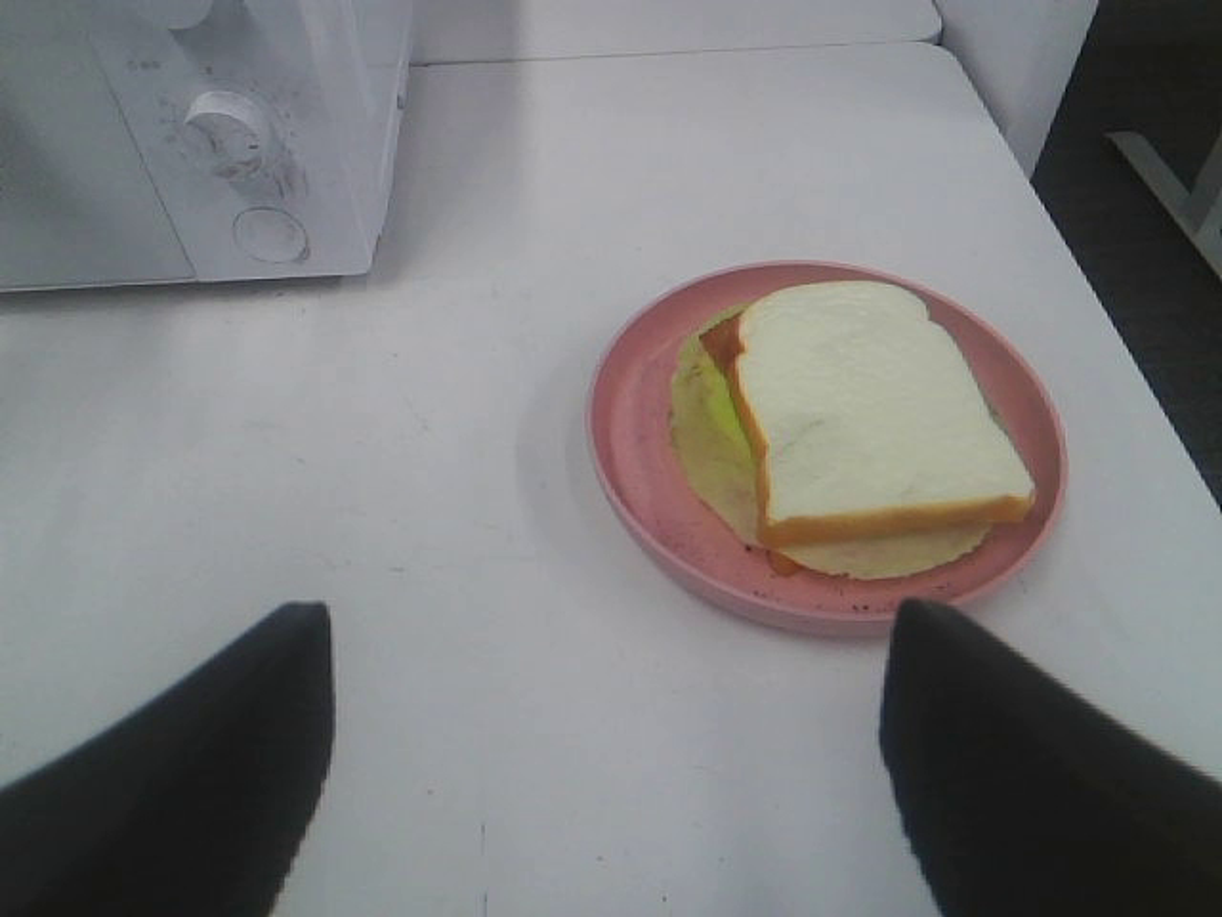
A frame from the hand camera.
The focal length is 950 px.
Would the claim that the round button at (270,234) is smaller than the white sliced-bread sandwich be incorrect for the real objects?
no

Would nudging the round button at (270,234) leftward in the camera's view give it more room from the white sliced-bread sandwich?
yes

After spinning the image a half circle, would the white sliced-bread sandwich lie left or right of centre?
left

Which would more easily pass through a narrow gap, the pink plate at (694,545) or the round button at (270,234)?
the round button

